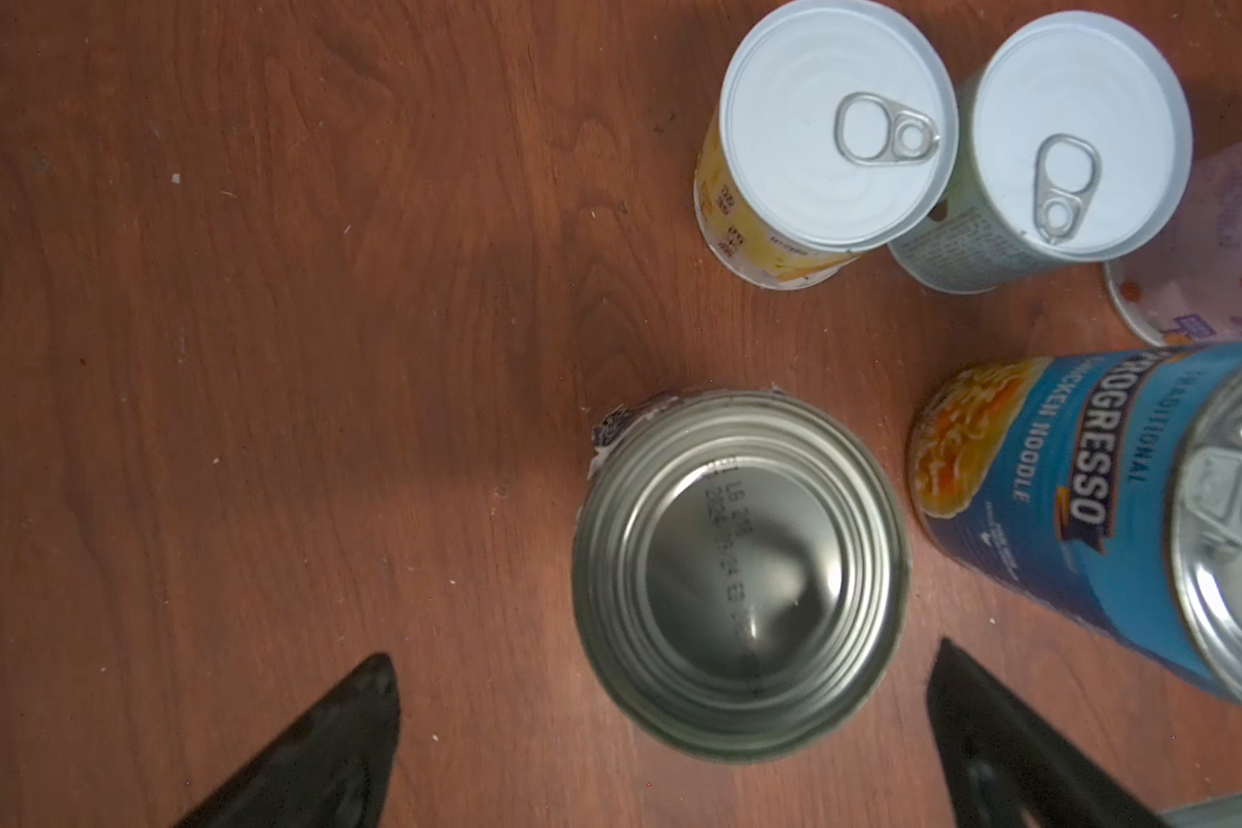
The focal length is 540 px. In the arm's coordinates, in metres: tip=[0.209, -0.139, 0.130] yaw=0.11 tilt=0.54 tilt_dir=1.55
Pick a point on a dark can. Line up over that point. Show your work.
Dark can: at (1197, 494)
Spot straight below the gripper: (653, 639)
Gap right in the image ~ 0.120 m
Gap up in the image ~ 0.026 m
Image right, in the arm's axes = (cos(yaw), sin(yaw)) = (cos(0.11), sin(0.11)) = (0.994, 0.110)
Image up, in the arm's axes = (-sin(yaw), cos(yaw)) = (-0.110, 0.994)
Move = gap right * image right + gap up * image up = 0.120 * (0.994, 0.110) + 0.026 * (-0.110, 0.994) = (0.116, 0.039) m
Goal = tip + move = (0.209, -0.139) + (0.116, 0.039) = (0.325, -0.100) m
Length of the move = sqrt(0.116**2 + 0.039**2) = 0.122 m
Lined up before moving (within 0.02 m)? 0.122 >= 0.02, so no
